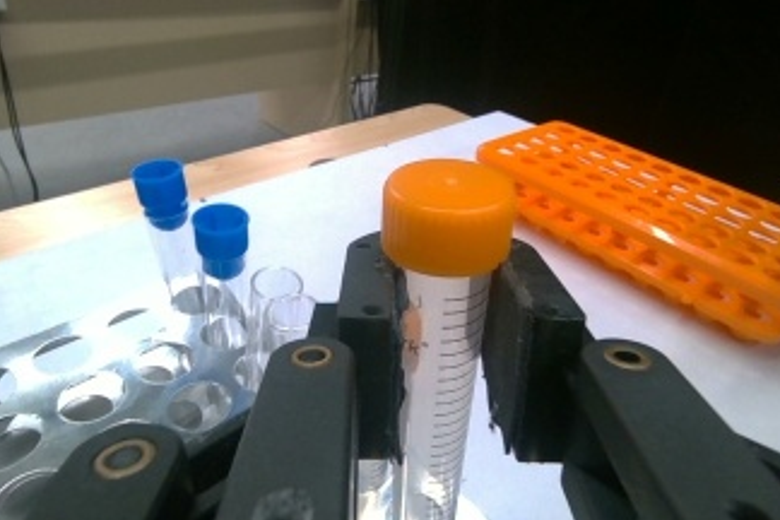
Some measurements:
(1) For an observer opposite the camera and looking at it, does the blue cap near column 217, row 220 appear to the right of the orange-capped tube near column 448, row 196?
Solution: Yes.
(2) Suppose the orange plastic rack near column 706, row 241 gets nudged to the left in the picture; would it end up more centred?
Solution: Yes.
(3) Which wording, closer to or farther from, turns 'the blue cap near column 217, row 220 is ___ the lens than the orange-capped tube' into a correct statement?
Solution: Farther from.
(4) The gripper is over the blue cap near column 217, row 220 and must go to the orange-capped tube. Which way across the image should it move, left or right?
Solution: Right.
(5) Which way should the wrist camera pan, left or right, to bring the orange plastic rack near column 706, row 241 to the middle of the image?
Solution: Right.
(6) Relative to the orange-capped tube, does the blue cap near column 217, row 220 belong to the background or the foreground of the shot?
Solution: The background.
